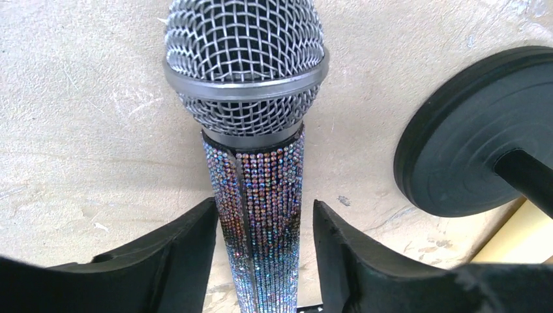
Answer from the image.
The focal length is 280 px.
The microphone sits 9.0 cm from the gripper's fingertips.
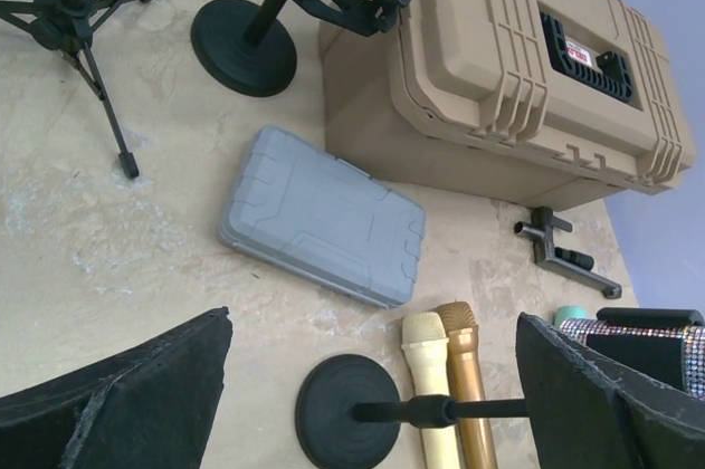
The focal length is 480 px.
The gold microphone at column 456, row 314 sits 38.1 cm from the gripper's fingertips.
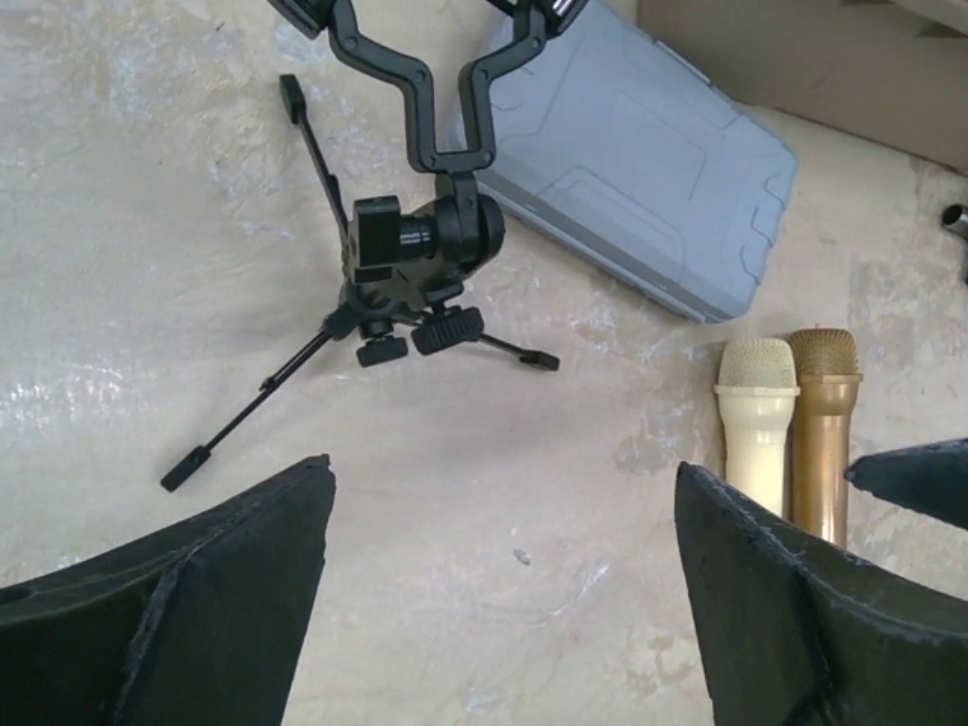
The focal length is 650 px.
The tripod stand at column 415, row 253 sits 5.5 cm from the gripper's fingertips.
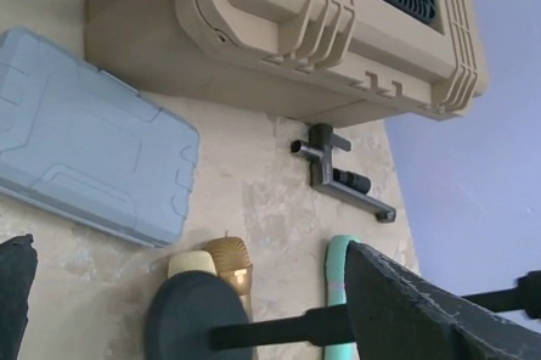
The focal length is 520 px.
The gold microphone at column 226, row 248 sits 35.7 cm from the gripper's fingertips.
